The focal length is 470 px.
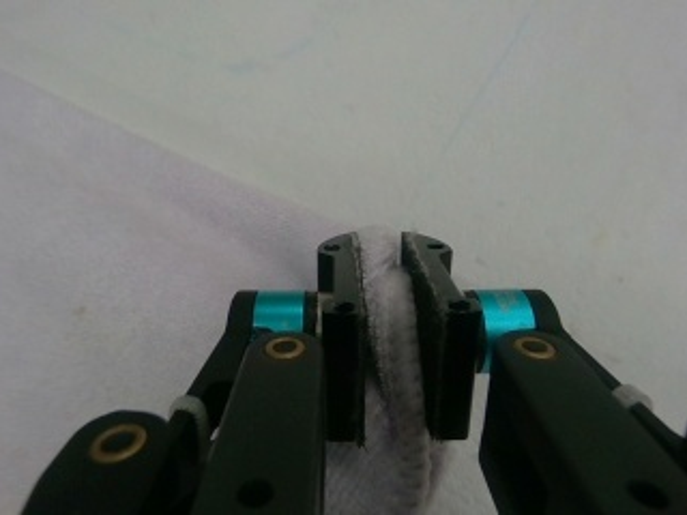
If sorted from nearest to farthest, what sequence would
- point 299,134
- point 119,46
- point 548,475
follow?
point 548,475, point 299,134, point 119,46

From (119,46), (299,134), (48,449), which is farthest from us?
(119,46)

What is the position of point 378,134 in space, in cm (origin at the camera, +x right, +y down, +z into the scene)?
(1.3, -4.6, 17.4)

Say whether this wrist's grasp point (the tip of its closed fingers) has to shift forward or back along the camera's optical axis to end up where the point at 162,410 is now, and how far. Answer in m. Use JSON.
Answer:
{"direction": "forward", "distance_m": 0.021}

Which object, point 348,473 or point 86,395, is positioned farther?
point 86,395

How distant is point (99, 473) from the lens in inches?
1.90

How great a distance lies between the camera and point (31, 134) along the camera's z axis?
0.630 feet

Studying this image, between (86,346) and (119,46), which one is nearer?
(86,346)

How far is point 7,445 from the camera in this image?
0.437 feet

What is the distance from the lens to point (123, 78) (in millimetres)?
203

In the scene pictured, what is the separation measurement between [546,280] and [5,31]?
275mm

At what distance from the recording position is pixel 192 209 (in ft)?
0.545

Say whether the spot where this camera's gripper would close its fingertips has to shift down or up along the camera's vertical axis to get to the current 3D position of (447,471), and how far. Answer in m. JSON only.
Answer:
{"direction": "down", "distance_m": 0.041}

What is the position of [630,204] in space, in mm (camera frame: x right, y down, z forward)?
(91, -17, 150)

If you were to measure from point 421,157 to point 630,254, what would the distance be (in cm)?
7.2

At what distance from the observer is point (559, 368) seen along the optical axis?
0.063m

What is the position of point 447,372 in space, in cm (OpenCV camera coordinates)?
(1.7, 1.9, 7.8)

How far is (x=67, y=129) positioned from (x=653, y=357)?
224 millimetres

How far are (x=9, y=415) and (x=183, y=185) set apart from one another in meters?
0.092

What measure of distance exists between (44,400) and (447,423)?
0.124 m

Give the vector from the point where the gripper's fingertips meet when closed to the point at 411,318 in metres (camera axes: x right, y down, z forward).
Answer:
(0.008, 0.006, -0.016)

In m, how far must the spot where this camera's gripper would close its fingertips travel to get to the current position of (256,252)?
0.056

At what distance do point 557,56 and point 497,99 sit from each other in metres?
0.033

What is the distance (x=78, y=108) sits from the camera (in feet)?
0.644

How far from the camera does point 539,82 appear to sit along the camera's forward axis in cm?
17.8

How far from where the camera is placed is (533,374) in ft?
0.204

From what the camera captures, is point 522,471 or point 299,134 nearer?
point 522,471
